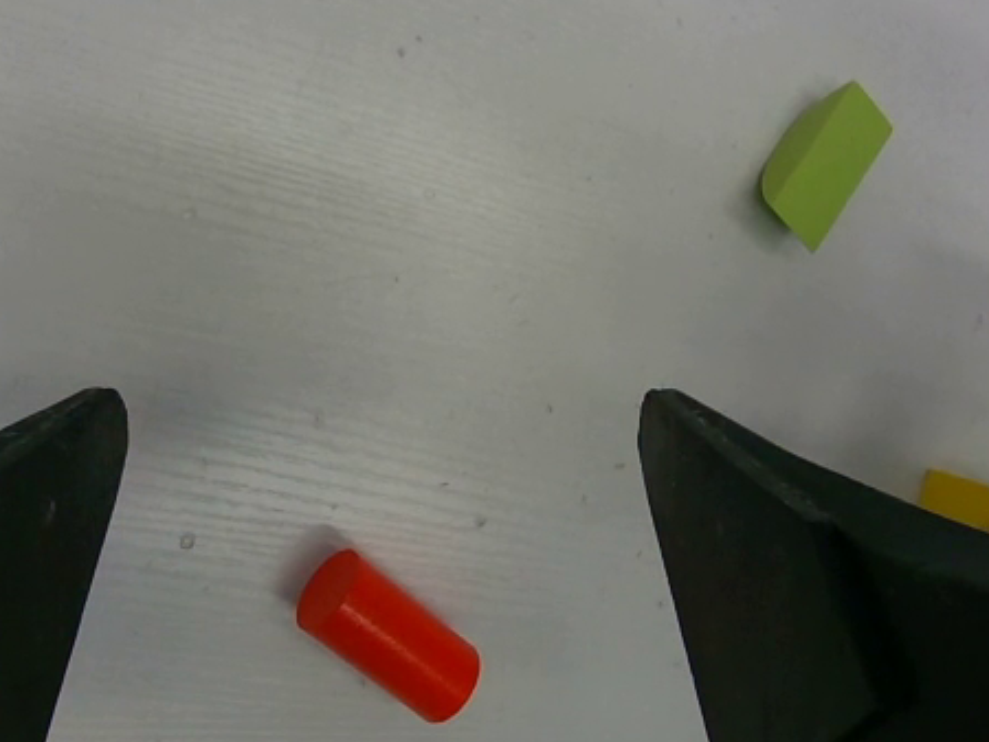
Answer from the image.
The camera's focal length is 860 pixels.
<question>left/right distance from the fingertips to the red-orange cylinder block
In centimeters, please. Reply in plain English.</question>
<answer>Probably 1 centimeter left.</answer>
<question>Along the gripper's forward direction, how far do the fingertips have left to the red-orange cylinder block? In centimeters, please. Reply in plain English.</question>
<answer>Estimated 1 centimeter.</answer>
